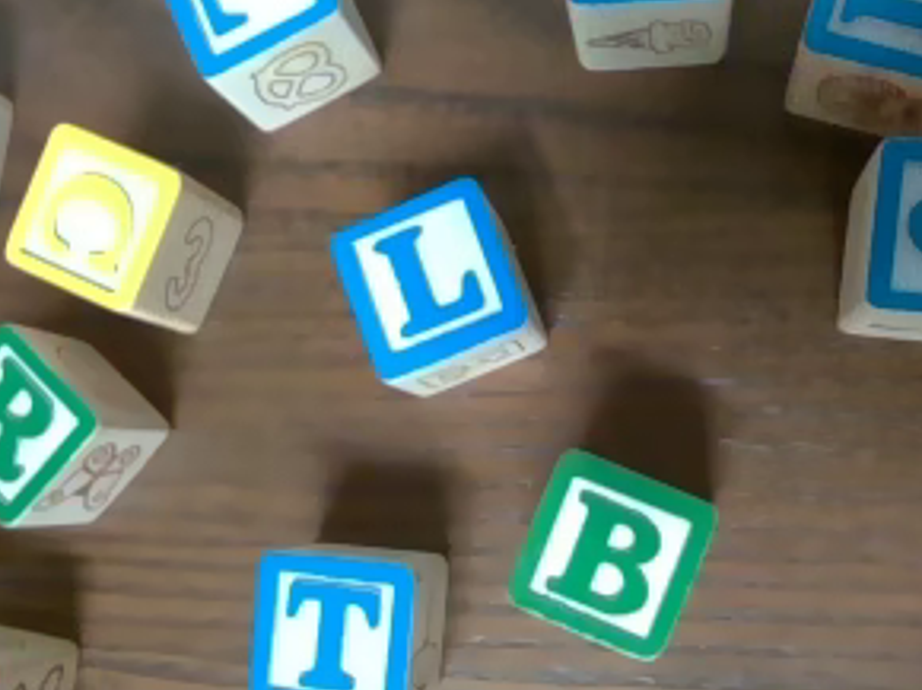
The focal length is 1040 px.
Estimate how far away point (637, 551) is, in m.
0.18
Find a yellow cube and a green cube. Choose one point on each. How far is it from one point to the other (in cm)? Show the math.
Yellow cube: at (128, 233), depth ~ 19.8 cm
Green cube: at (624, 529), depth ~ 18.3 cm
Gap across the image ~ 10.9 cm
Depth gap = 19.8 - 18.3 = 1.5 cm
Straight-line distance = sqrt(gap across the image**2 + depth gap**2) = sqrt(10.9**2 + 1.5**2) = 11.0 cm
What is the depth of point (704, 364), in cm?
21.1
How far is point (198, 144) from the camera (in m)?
0.23
